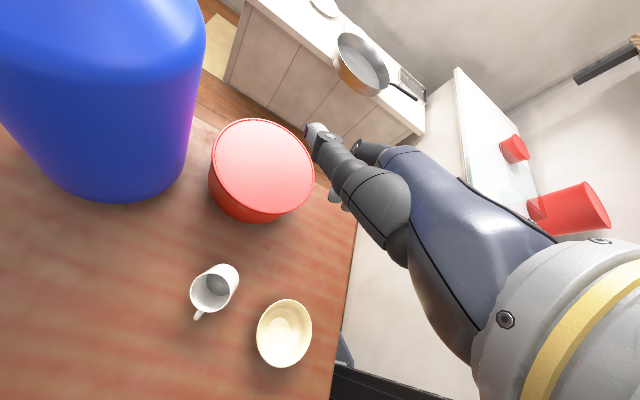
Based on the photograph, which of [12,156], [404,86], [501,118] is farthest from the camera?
[501,118]

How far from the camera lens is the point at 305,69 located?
1.506 meters

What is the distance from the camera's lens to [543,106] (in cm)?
196.2

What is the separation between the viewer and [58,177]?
16.40 inches

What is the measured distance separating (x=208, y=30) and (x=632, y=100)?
2.864 meters

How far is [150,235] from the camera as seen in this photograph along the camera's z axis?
53.1 centimetres

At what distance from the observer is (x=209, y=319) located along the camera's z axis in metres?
0.534

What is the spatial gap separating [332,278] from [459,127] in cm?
126.8

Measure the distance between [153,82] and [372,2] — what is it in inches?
81.73

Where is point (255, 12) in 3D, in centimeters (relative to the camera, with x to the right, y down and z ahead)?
(-34.7, -100.8, 129.9)

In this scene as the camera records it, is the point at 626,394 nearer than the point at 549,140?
Yes

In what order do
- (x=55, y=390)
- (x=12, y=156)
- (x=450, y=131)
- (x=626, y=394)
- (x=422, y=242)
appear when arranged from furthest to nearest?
(x=450, y=131) → (x=12, y=156) → (x=55, y=390) → (x=422, y=242) → (x=626, y=394)

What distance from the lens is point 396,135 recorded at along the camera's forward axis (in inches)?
70.10

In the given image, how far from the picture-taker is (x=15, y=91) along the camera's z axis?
24.2 centimetres

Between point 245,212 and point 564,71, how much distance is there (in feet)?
8.707

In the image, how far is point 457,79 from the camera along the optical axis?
5.372ft

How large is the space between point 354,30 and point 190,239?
1.719 meters

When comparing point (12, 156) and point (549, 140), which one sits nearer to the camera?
point (12, 156)

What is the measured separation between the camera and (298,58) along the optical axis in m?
1.458

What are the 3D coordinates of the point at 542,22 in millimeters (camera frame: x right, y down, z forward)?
(1531, -1222, 1663)

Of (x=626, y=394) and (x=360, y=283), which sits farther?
(x=360, y=283)

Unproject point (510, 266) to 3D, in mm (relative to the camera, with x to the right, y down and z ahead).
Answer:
(50, 17, 63)

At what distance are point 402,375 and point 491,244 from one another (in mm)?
1297
